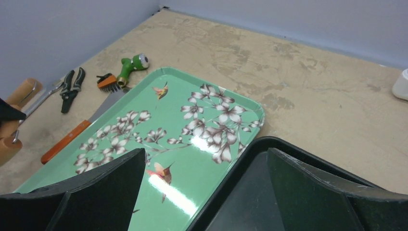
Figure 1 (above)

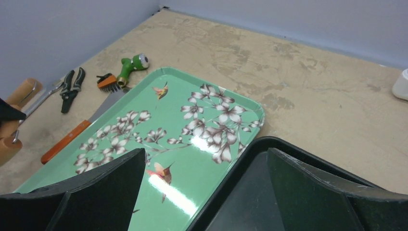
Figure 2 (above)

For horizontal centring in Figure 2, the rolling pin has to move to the right.
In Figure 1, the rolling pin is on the left.
